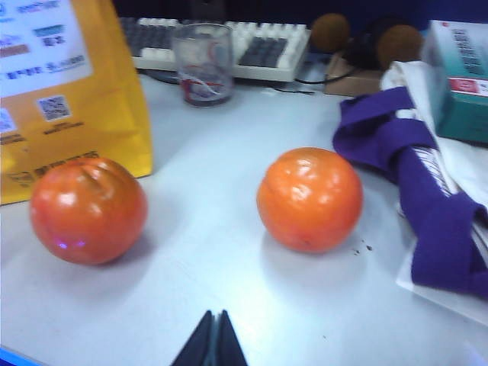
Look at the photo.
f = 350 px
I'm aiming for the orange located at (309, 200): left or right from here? right
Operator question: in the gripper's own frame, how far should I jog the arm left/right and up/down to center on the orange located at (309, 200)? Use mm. right 46 millimeters; down 46 millimeters
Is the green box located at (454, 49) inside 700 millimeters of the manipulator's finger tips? yes
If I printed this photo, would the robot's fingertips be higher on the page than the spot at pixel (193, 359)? yes
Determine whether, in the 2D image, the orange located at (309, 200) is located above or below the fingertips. above
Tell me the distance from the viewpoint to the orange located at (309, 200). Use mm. ~225 millimeters
